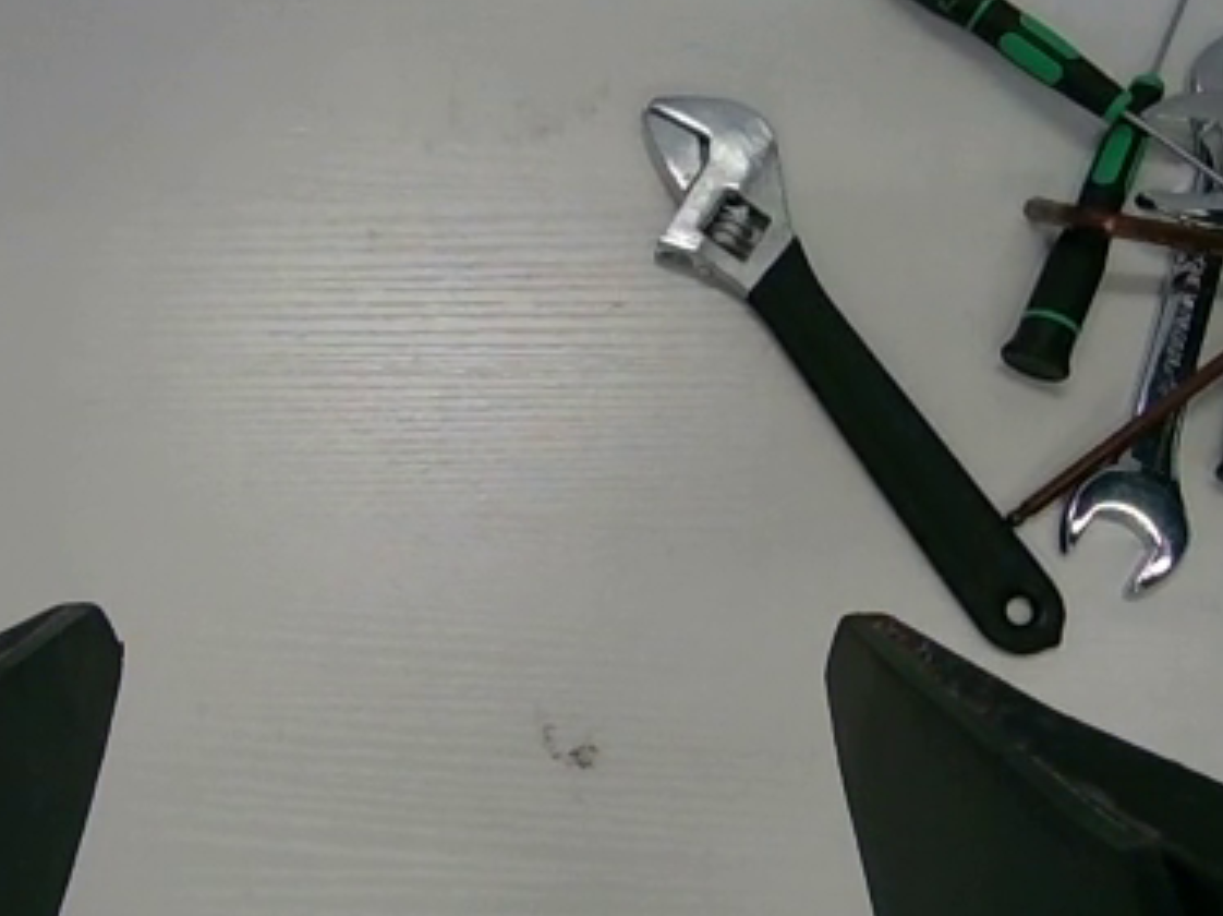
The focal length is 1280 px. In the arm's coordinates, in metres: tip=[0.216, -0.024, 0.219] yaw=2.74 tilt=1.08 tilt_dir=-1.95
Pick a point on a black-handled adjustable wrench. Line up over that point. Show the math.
Black-handled adjustable wrench: at (842, 361)
Going straight down, the gripper lands at: (528, 698)
Gap right in the image ≈ 0.088 m
Gap up in the image ≈ 0.093 m
Image right, in the arm's axes = (cos(yaw), sin(yaw)) = (cos(2.74), sin(2.74)) = (-0.920, 0.391)
Image up, in the arm's axes = (-sin(yaw), cos(yaw)) = (-0.391, -0.920)
Move = gap right * image right + gap up * image up = 0.088 * (-0.920, 0.391) + 0.093 * (-0.391, -0.920) = (-0.117, -0.051) m
Goal = tip + move = (0.216, -0.024) + (-0.117, -0.051) = (0.099, -0.075) m
Distance to move = sqrt((-0.117)^2 + (-0.051)^2) = 0.128 m
Lined up already (within 0.02 m)? 0.128 >= 0.02, so no
